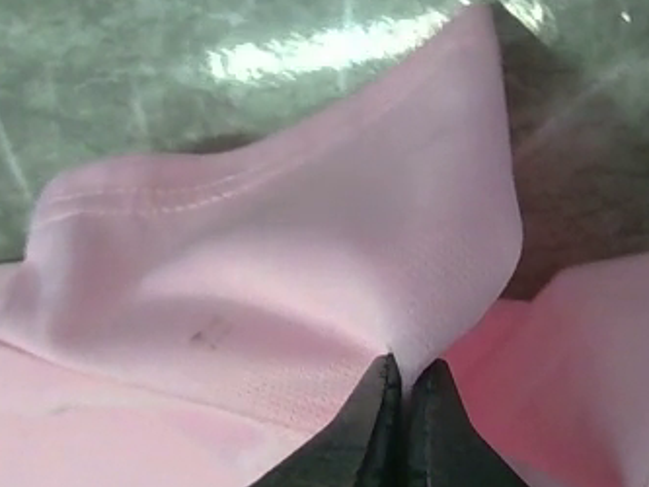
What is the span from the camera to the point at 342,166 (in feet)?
0.697

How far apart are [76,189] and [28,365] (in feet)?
0.219

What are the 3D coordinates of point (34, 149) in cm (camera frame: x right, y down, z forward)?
(-10.2, -3.3, 29.1)

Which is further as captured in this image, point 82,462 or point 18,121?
point 82,462

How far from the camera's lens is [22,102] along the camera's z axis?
0.287m

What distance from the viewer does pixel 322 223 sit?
206mm

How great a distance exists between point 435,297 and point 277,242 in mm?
64

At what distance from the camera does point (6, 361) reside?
29.1 centimetres

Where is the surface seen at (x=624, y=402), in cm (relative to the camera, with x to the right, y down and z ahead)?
(6.7, 3.6, 16.4)

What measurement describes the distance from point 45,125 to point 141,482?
143mm

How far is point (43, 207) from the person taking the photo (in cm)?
27.5

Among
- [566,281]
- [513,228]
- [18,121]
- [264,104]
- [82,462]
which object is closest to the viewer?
[513,228]

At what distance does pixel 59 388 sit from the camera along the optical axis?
0.939ft

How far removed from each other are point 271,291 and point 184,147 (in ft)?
0.224

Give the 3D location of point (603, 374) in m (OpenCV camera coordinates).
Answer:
(0.065, 0.031, 0.171)

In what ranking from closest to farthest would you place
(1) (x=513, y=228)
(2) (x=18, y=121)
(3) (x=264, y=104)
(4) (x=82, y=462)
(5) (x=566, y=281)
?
(1) (x=513, y=228) → (5) (x=566, y=281) → (3) (x=264, y=104) → (2) (x=18, y=121) → (4) (x=82, y=462)

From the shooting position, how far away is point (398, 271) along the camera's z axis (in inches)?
6.90

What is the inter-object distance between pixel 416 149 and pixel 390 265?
0.113 feet

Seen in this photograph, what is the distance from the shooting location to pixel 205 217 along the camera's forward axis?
0.797ft

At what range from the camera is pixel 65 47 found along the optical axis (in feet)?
0.886

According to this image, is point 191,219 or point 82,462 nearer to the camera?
point 191,219

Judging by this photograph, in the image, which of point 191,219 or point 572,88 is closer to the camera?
point 572,88

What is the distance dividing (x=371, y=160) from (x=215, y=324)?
6.9 centimetres
